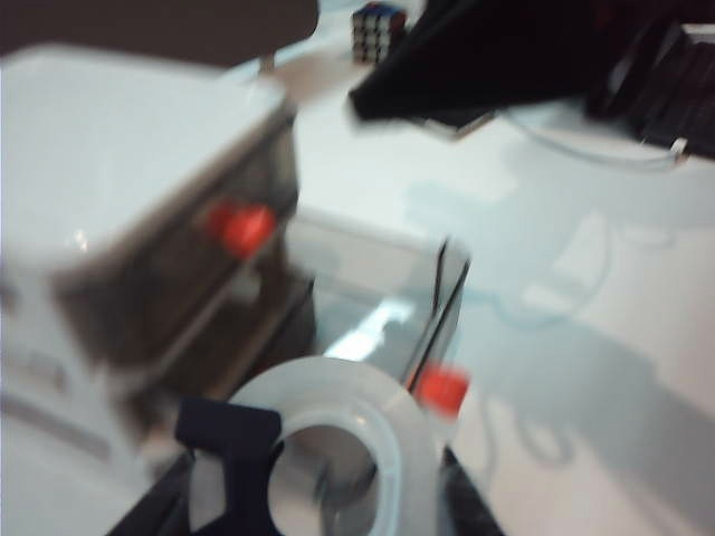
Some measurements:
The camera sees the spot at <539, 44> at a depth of 17.0 cm.
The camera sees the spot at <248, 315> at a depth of 24.9 cm.
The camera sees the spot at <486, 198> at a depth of 44.7 cm.
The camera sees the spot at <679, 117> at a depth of 51.5 cm.
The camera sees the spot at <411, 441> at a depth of 10.2 cm.
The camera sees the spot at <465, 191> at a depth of 45.6 cm.
